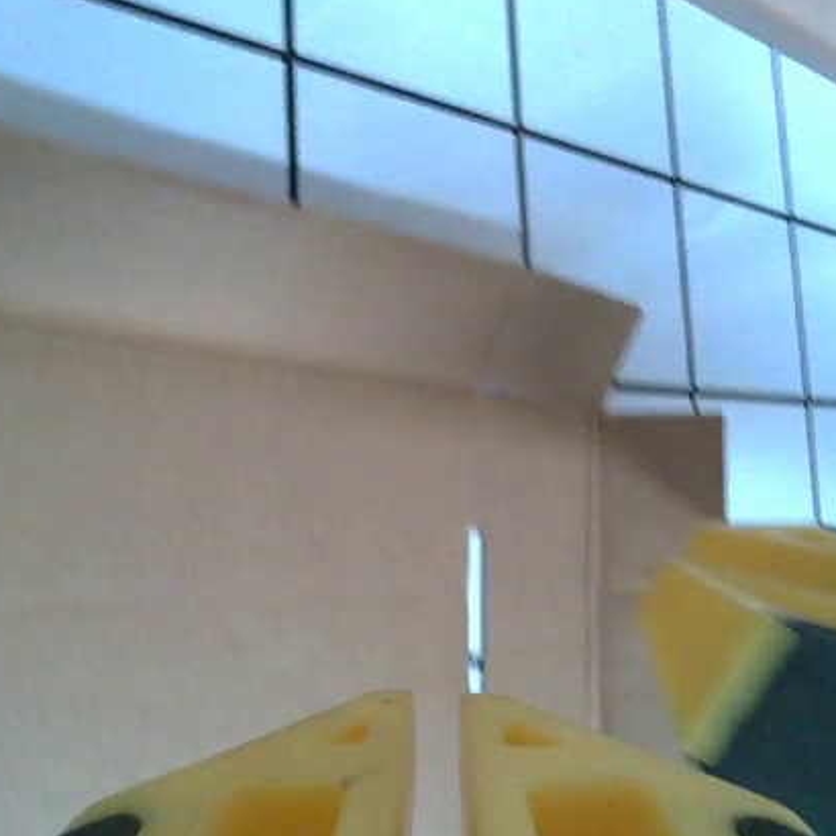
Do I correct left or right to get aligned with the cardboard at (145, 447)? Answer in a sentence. Horizontally, the cardboard at (145, 447) is offset from the gripper to the left.
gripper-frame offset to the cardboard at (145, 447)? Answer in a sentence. Measured from the fingertips in gripper coordinates, the cardboard at (145, 447) lies 7.8 cm left, 2.8 cm down and 12.6 cm forward.
